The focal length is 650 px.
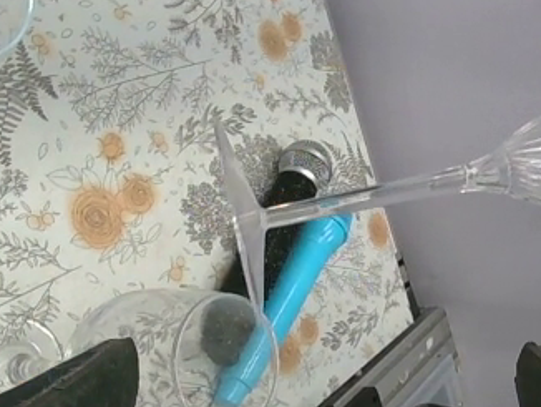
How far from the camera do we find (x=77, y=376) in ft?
0.390

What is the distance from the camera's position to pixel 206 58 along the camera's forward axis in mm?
589

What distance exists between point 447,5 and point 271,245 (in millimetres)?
334

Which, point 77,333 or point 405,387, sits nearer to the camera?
point 77,333

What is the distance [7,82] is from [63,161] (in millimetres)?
60

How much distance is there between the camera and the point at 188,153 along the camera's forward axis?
55.1 cm

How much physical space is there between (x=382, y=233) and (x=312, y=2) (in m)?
0.264

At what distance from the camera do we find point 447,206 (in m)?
0.760

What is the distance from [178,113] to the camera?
21.70 inches

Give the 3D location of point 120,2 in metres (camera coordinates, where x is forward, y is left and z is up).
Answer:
(0.529, 0.113, 0.151)

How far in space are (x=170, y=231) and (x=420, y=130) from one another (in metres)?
0.360

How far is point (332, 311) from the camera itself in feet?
2.155

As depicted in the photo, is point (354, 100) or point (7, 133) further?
point (354, 100)

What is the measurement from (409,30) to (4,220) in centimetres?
48.6

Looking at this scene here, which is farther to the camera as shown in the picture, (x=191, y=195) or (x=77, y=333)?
(x=191, y=195)

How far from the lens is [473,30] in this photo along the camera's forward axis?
68.7 centimetres

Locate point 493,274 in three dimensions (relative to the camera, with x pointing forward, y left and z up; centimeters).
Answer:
(74.8, -26.5, -8.4)

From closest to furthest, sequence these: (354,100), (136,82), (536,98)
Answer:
(136,82) → (536,98) → (354,100)

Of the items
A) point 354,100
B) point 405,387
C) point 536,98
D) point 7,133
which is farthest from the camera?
point 354,100

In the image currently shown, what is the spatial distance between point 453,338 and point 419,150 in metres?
0.253

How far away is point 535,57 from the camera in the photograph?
0.656 m

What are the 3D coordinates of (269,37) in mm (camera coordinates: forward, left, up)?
(661, -1, 160)

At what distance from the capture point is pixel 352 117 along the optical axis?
74.8cm
